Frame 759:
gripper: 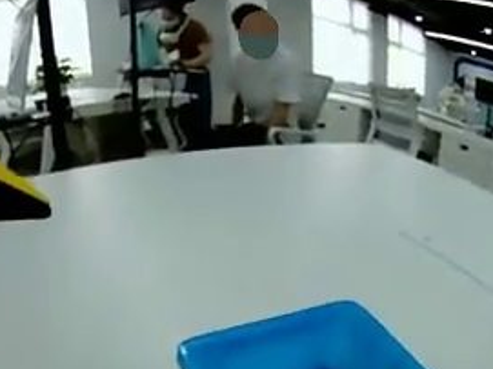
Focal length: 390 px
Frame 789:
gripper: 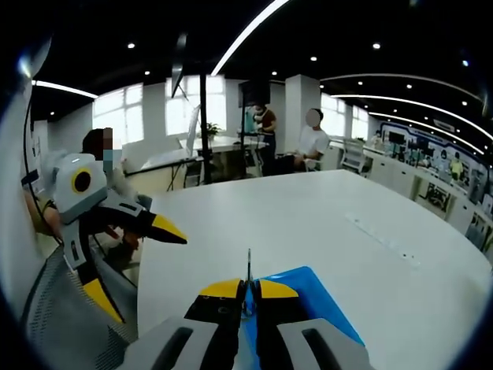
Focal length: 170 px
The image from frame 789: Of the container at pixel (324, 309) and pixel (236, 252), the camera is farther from pixel (236, 252).
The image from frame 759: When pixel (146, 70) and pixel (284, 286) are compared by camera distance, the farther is pixel (146, 70).
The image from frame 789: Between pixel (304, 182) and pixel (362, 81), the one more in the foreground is pixel (304, 182).
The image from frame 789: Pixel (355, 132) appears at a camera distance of 500 cm.
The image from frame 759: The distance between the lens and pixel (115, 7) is 396 cm.
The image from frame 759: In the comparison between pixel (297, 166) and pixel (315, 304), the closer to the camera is pixel (315, 304).
